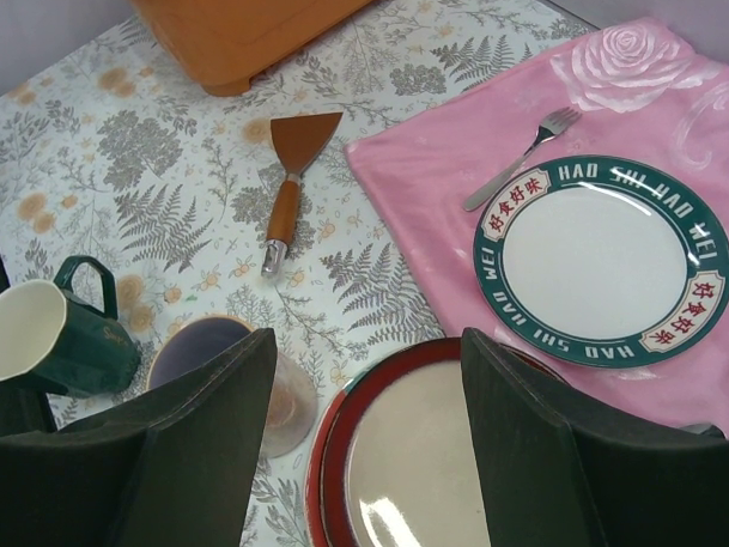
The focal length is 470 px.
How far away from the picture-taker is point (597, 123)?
0.465 m

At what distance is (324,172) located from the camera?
0.515m

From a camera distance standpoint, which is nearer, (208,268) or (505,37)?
(208,268)

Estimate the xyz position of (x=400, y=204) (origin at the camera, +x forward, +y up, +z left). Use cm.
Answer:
(46.5, 6.8, -3.6)

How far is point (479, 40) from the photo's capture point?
22.01 inches

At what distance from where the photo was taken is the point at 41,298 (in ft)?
1.263

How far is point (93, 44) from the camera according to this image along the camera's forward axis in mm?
726

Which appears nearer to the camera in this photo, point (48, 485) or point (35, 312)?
point (48, 485)

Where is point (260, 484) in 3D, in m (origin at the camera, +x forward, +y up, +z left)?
(0.384, -0.173, 0.086)

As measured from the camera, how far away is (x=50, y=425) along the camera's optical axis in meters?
0.450

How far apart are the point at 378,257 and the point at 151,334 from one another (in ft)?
0.786

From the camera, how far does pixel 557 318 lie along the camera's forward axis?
0.382 metres

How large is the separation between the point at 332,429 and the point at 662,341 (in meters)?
0.260

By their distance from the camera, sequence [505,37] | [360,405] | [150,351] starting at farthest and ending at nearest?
1. [505,37]
2. [150,351]
3. [360,405]

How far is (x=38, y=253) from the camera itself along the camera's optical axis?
0.554 metres

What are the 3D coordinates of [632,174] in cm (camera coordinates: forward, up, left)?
(41.5, 8.9, -24.0)

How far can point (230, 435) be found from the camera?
0.336ft

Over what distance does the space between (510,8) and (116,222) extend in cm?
53.7

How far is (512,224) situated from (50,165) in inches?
23.18

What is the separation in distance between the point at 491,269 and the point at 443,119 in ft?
0.606

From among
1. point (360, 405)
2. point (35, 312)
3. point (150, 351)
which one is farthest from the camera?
point (150, 351)

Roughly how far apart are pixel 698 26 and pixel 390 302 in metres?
0.405

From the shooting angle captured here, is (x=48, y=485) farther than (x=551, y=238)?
No
